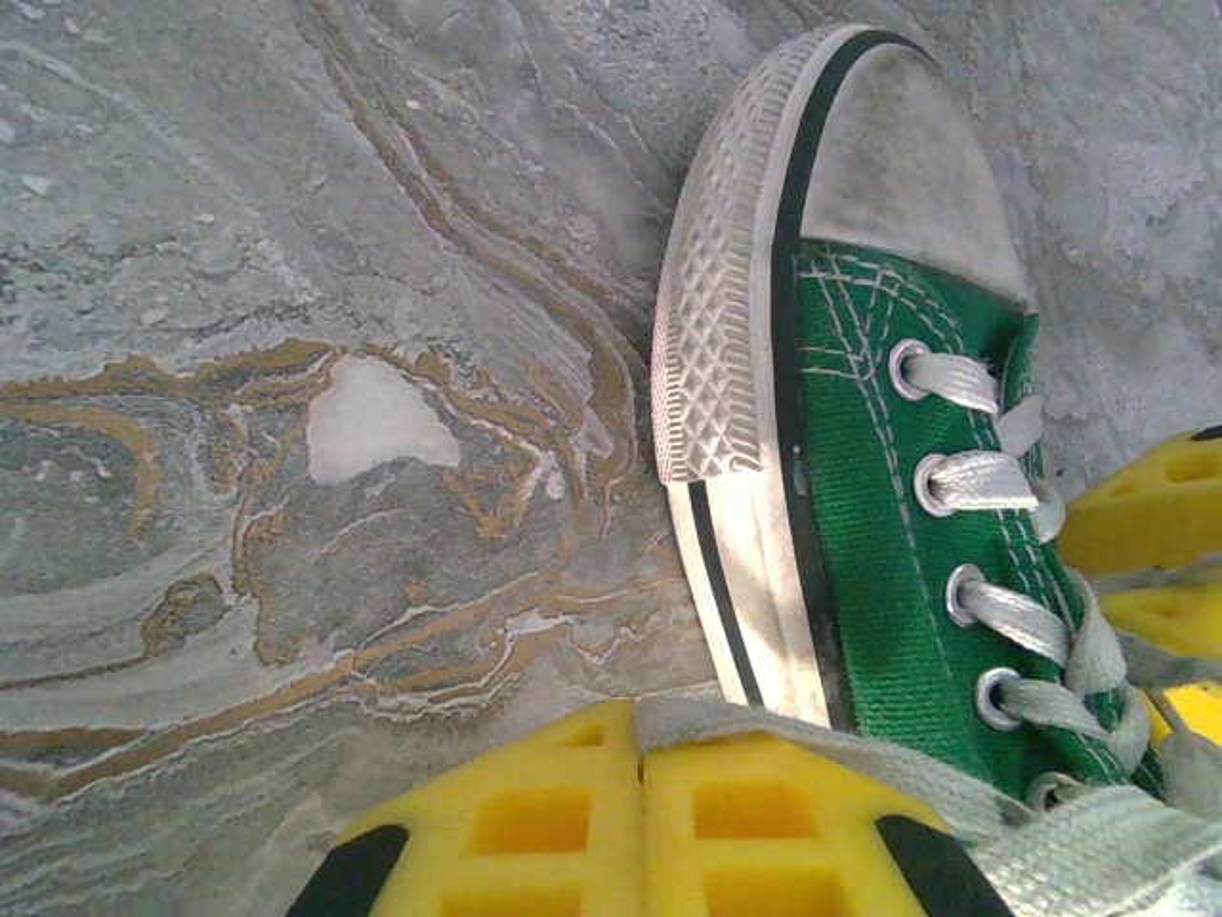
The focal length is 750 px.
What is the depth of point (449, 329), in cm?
11.5
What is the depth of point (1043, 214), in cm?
25.1
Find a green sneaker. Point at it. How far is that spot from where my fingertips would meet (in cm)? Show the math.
Where the fingertips would meet: at (630, 741), depth ≈ 9.3 cm
Green sneaker: at (846, 415), depth ≈ 11.0 cm
Forward = object depth − fingertip depth = 11.0 − 9.3 = 1.7 cm
Right of the fingertips ≈ 3.2 cm
Down from the fingertips ≈ -4.1 cm
Distance = √(forward² + right² + down²) = √(1.7² + 3.2² + (-4.1)²) = 5.5 cm
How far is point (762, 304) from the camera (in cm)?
11.6
